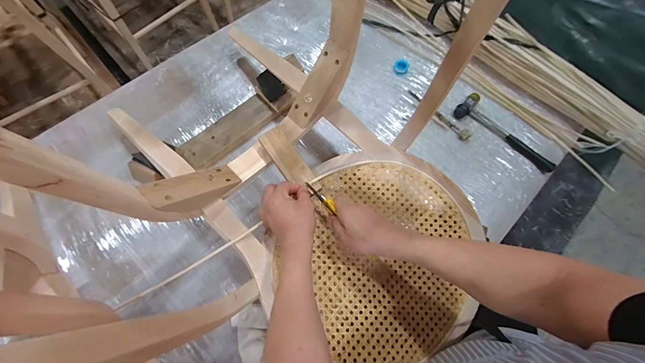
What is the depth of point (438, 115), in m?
0.765
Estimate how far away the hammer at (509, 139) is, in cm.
74.7
